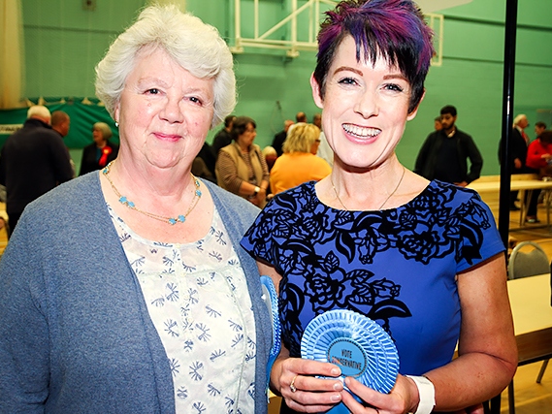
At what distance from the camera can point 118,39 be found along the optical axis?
1450 millimetres

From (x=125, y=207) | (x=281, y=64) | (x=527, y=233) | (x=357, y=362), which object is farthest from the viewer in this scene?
(x=281, y=64)

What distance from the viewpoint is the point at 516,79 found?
1111 centimetres

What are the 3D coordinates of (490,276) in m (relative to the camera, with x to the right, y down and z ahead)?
(0.50, 0.16, 1.31)

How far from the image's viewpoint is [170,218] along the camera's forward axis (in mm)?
1509

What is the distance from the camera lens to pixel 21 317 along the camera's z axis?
1281 mm

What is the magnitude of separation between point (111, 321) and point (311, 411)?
1.63 feet

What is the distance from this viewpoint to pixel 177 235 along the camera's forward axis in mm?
1484

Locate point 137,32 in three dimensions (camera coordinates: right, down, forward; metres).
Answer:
(-0.35, -0.44, 1.43)

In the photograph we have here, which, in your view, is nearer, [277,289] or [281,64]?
[277,289]

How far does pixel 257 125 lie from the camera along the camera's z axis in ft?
36.3

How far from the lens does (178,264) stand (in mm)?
1423

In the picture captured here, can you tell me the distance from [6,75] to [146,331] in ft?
28.0

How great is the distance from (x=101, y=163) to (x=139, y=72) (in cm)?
532

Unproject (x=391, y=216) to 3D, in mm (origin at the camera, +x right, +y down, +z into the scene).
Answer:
(279, 23, 1370)

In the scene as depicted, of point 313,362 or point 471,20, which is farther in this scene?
point 471,20

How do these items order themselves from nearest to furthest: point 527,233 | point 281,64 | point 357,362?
point 357,362 → point 527,233 → point 281,64

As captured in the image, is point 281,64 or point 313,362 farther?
point 281,64

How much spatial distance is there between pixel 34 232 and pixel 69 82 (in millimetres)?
8508

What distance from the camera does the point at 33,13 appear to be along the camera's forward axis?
865cm

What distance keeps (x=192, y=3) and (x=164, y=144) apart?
9.11 meters

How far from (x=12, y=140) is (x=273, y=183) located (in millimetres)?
2368

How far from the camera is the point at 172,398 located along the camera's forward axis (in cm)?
130
